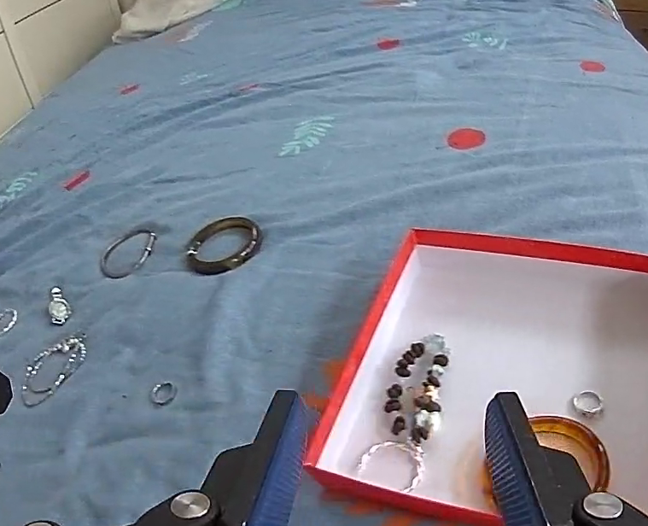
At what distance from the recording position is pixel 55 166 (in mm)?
792

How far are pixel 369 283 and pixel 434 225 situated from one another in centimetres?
8.8

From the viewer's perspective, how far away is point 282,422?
3.87 inches

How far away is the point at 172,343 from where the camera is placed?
424 millimetres

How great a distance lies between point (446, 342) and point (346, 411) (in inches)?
3.53

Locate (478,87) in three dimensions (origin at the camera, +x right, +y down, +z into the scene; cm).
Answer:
(20.9, -24.5, 67.9)

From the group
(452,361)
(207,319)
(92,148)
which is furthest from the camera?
(92,148)

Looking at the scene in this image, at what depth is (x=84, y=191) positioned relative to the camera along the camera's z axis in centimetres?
67.6

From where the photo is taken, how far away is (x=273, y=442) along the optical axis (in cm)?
9.1

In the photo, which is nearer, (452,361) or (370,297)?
(452,361)

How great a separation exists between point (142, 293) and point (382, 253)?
231mm

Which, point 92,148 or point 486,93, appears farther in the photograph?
point 92,148

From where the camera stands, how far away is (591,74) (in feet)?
2.187

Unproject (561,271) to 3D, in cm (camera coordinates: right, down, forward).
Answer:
(17.6, 0.6, 36.5)

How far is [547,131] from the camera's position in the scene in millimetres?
553

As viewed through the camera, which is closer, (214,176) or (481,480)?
(481,480)

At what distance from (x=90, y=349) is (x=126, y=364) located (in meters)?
0.055

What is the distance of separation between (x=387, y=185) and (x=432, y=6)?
0.725 metres

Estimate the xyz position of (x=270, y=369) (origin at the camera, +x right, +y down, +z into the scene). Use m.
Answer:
(-0.040, 0.077, 0.380)

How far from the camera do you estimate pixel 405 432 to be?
322 millimetres

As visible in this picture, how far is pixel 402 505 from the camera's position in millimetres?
273

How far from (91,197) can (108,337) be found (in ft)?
0.913

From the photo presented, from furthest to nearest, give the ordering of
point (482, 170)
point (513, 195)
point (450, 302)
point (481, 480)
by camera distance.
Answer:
point (482, 170)
point (513, 195)
point (450, 302)
point (481, 480)
